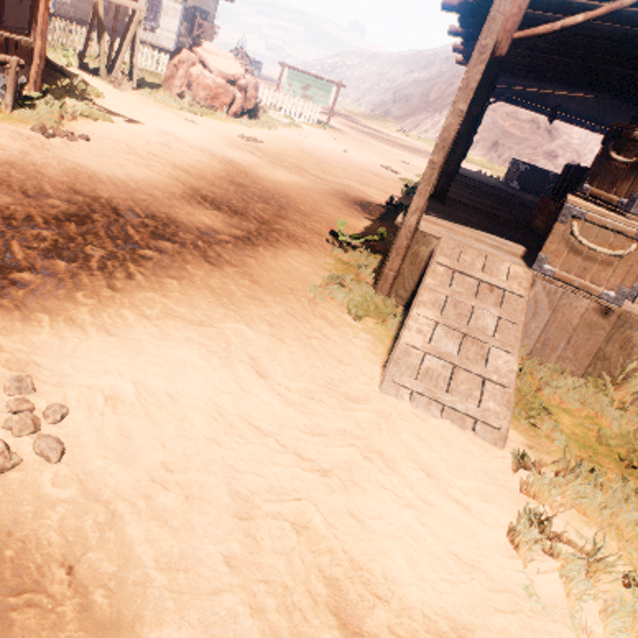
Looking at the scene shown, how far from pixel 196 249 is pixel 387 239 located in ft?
12.8

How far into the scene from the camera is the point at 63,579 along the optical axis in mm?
2189

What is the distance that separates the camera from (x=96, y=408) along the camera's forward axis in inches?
123

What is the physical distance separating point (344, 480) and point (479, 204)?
7.98 meters

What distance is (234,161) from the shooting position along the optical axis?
36.7ft

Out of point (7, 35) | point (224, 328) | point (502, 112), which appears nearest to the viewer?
point (224, 328)

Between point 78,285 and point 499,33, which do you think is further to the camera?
point 499,33

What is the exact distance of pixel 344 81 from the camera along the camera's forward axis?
70.3 meters

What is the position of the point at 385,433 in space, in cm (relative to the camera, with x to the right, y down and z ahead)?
(48, 83, 392)

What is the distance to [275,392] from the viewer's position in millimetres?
3944

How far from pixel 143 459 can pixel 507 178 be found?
17.3 meters

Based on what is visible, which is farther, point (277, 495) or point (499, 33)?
point (499, 33)

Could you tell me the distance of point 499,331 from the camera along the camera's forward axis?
5.22 metres

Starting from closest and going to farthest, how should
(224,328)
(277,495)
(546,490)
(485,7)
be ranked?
(277,495)
(546,490)
(224,328)
(485,7)

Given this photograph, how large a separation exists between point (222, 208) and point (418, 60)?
235ft

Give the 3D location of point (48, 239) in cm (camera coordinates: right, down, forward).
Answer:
(-260, -77, 492)

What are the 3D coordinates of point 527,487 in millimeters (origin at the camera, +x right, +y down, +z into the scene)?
(1471, 1187, 3861)

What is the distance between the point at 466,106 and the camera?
17.6 feet

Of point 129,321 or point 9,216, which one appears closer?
point 129,321

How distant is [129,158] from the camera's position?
8.53 meters

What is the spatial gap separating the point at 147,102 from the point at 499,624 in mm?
15457

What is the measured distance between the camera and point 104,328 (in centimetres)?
392

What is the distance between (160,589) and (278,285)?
385 cm
